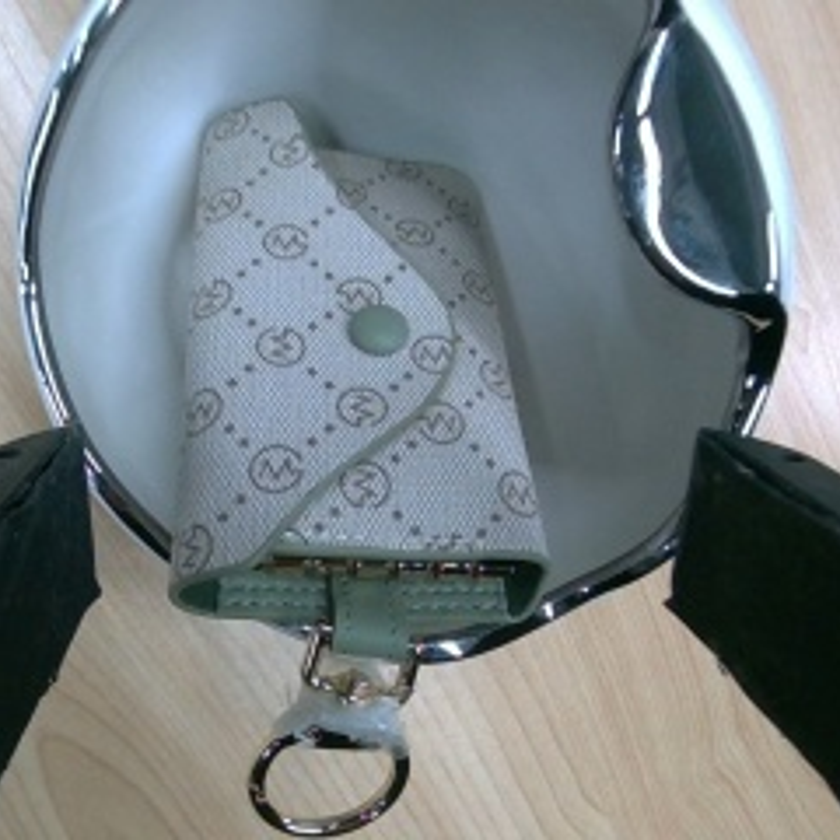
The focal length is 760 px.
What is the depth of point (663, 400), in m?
0.141
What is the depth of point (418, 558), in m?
0.122
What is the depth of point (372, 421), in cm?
12.5
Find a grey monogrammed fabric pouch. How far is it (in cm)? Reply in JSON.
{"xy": [358, 463], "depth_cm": 12.5}
